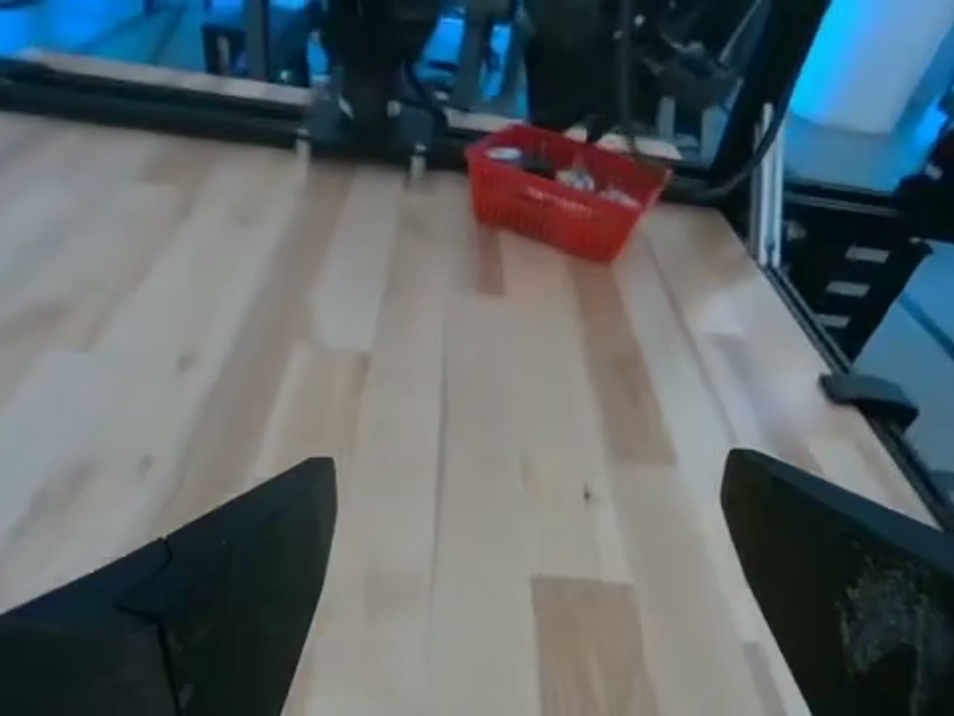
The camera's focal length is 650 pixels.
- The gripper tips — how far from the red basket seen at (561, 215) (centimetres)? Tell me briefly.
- Roughly 43.2 cm.
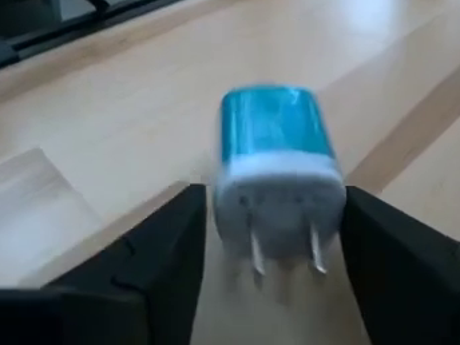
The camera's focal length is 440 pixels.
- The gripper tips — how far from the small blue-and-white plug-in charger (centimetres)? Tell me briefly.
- Roughly 1.6 cm.
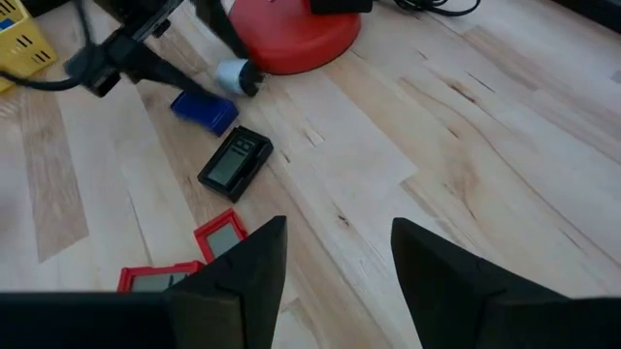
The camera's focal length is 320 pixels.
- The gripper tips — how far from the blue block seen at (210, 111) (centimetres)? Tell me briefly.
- Roughly 23.0 cm.
